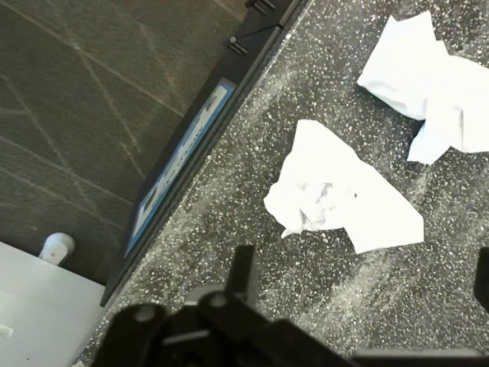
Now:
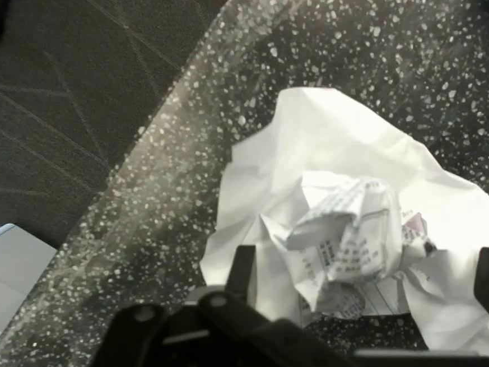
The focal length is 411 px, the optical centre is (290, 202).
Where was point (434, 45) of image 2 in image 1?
[340, 107]
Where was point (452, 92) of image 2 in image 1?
[350, 127]
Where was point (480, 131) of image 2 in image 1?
[364, 143]
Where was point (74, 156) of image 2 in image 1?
[37, 167]
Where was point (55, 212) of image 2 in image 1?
[23, 220]
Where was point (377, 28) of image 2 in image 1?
[315, 102]
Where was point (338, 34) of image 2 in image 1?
[298, 106]
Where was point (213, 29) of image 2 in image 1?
[242, 108]
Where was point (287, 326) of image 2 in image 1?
on the gripper
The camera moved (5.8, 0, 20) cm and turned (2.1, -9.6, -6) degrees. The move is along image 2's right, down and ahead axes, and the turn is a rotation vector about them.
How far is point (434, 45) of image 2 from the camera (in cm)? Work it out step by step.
Match in image 1: (340, 107)
Lens distortion: small
Corrected for the turn = (340, 107) rotated by (-2.1, 9.6, 6) degrees = (421, 129)
Disparity in y = 129 - 45 = 84 px
Pixels from centre = 129 - 202 = -73 px
Depth = (focal length · move down - pixels from centre · move ahead) / disparity = (411 · 0 - (-73) · 20) / 84 = (0 - (-1460)) / 84 = 1460 / 84 = 17.4 cm
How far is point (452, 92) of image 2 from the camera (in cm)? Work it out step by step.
Match in image 1: (350, 127)
Lens distortion: small
Corrected for the turn = (350, 127) rotated by (-2.1, 9.6, 6) degrees = (429, 150)
Disparity in y = 150 - 92 = 58 px
Pixels from centre = 150 - 202 = -52 px
Depth = (focal length · move down - pixels from centre · move ahead) / disparity = (411 · 0 - (-52) · 20) / 58 = (0 - (-1040)) / 58 = 1040 / 58 = 17.9 cm
